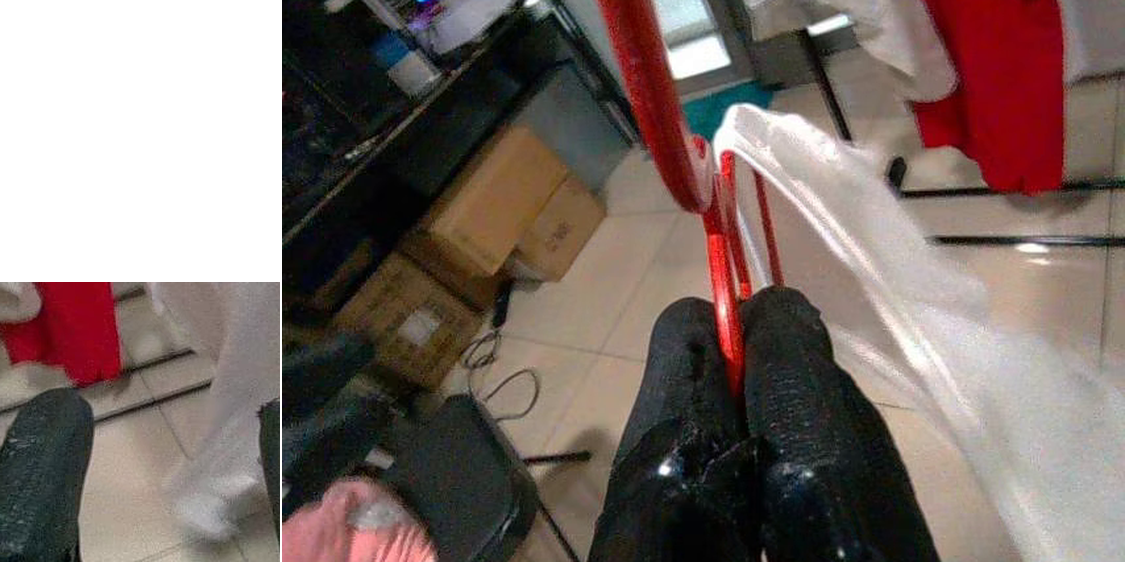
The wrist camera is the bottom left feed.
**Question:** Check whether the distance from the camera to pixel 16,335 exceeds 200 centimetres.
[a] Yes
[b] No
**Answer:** b

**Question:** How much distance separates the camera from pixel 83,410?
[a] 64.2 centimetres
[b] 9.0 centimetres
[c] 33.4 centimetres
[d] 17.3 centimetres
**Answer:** b

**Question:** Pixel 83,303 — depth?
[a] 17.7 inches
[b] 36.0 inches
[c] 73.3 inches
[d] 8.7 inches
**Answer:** b

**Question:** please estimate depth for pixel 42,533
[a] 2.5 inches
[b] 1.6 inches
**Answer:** a

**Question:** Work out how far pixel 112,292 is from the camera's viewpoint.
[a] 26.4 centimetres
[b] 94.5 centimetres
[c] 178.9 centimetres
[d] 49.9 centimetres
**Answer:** b

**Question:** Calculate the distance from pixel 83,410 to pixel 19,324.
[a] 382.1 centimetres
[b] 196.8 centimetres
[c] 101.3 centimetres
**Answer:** c

